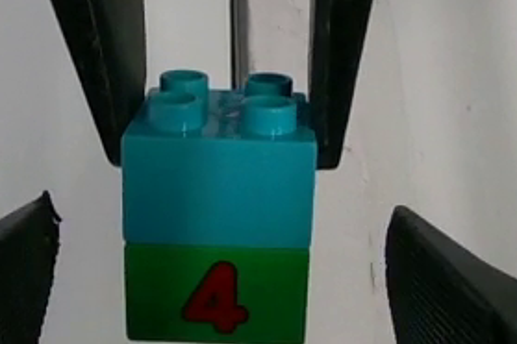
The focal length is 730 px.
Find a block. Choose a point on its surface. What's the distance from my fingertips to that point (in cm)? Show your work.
Where the fingertips would meet: pixel (216, 220), depth ≈ 14.9 cm
Block: pixel (188, 294), depth ≈ 12.4 cm
Forward = object depth - fingertip depth = 12.4 - 14.9 = -2.5 cm
Right of the fingertips ≈ -0.4 cm
Down from the fingertips ≈ 1.0 cm
Straight-line distance = √(forward² + right² + down²) = √((-2.5)² + (-0.4)² + 1.0²) = 2.7 cm
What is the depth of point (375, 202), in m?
0.50
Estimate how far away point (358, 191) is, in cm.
48.8
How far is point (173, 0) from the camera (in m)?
0.47
